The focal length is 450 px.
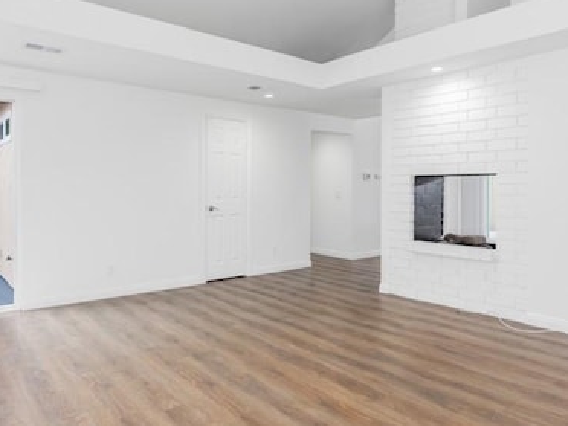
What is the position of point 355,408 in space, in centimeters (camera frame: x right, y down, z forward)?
(41, 113, 265)

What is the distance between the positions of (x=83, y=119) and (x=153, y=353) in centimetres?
290

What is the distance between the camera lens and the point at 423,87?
16.5 ft

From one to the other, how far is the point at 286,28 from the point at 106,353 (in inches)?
196

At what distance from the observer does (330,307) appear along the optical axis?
4.86m

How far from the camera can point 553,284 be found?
4123 mm

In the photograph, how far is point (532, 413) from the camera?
2606 millimetres

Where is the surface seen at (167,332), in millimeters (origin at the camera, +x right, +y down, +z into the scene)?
(-1043, 1055, 4030)

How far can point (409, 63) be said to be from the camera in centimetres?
445

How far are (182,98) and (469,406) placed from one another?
474 cm

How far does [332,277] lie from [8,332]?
399 centimetres

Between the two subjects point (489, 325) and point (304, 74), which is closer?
point (489, 325)

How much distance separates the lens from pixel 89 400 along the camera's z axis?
2.74 metres

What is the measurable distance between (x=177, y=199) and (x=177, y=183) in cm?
20

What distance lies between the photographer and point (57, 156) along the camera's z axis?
4856mm

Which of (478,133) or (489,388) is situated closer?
(489,388)

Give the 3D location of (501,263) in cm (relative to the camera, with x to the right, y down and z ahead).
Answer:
(217, 49, 448)

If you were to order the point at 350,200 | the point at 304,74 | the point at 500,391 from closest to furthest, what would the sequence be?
the point at 500,391 → the point at 304,74 → the point at 350,200

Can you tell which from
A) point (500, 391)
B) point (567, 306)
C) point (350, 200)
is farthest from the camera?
point (350, 200)

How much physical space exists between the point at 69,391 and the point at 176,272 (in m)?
2.98

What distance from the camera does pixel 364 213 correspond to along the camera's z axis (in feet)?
27.0

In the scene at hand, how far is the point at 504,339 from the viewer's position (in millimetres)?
3856

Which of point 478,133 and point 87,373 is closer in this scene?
point 87,373
